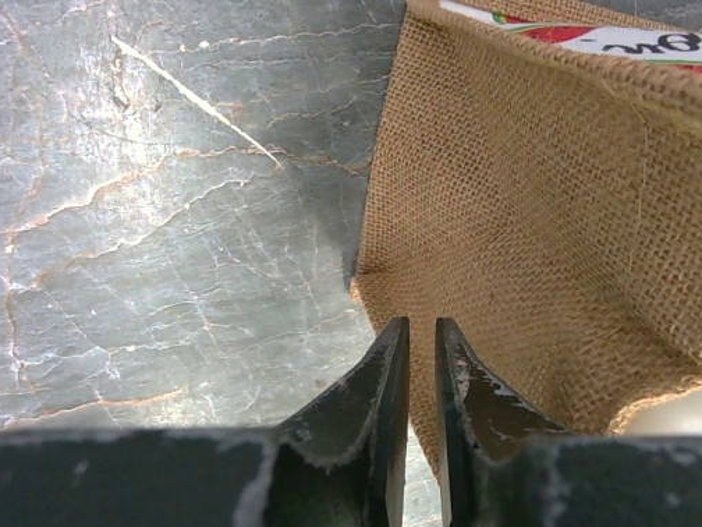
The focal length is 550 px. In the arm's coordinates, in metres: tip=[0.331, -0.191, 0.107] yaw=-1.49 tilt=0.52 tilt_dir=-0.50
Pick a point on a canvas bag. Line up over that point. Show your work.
Canvas bag: at (557, 207)
Spot straight below the gripper: (356, 208)
Gap right in the image ~ 0.036 m
Gap up in the image ~ 0.032 m
Image right, in the arm's axes = (cos(yaw), sin(yaw)) = (cos(-1.49), sin(-1.49)) = (0.081, -0.997)
Image up, in the arm's axes = (-sin(yaw), cos(yaw)) = (0.997, 0.081)
Move = gap right * image right + gap up * image up = 0.036 * (0.081, -0.997) + 0.032 * (0.997, 0.081) = (0.035, -0.033) m
New position = tip + move = (0.331, -0.191) + (0.035, -0.033) = (0.366, -0.224) m
Distance to move = sqrt(0.035**2 + (-0.033)**2) = 0.048 m
Lined up before moving (within 0.02 m)? 0.048 >= 0.02, so no
